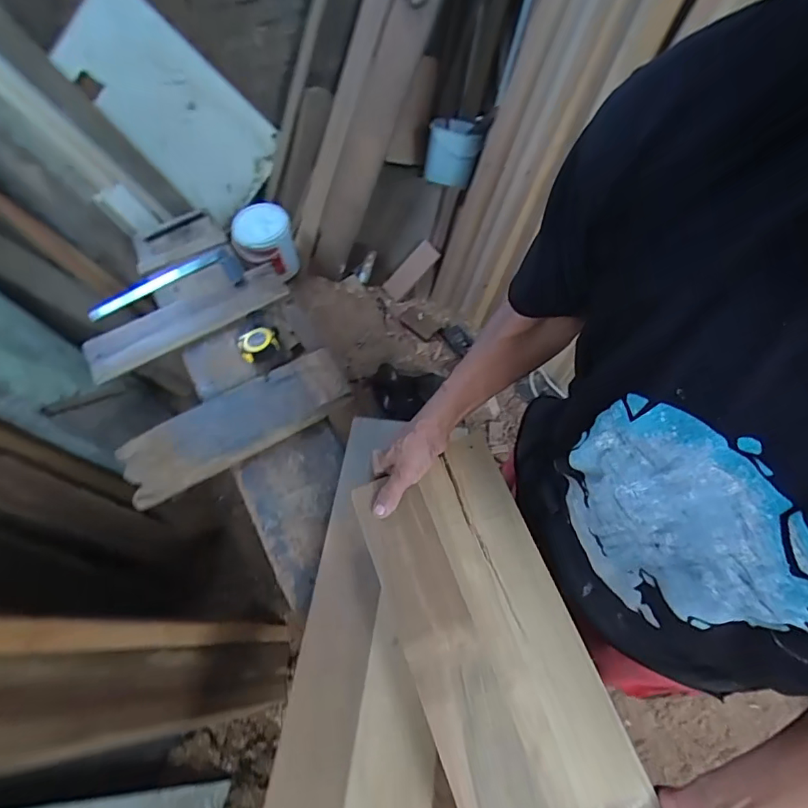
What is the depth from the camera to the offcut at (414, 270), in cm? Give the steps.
Opposite edges: (433, 246), (388, 296)
True size parallel to the image plane ≈ 23.6 cm
Size in the image = √((433 - 388)² + (296 - 246)²) = 67 px
Focal length ≈ 500 px
Distance from the camera = focal length × true size / size in the image = 500 × 23.6 / 67 = 176.1 cm
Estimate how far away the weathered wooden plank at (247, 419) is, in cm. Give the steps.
Opposite edges: (127, 481), (341, 372)
True size parallel to the image plane ≈ 41.2 cm
Size in the image = √((341 - 127)² + (481 - 372)²) = 240 px
Distance from the camera = focal length × true size / size in the image = 500 × 41.2 / 240 = 85.8 cm
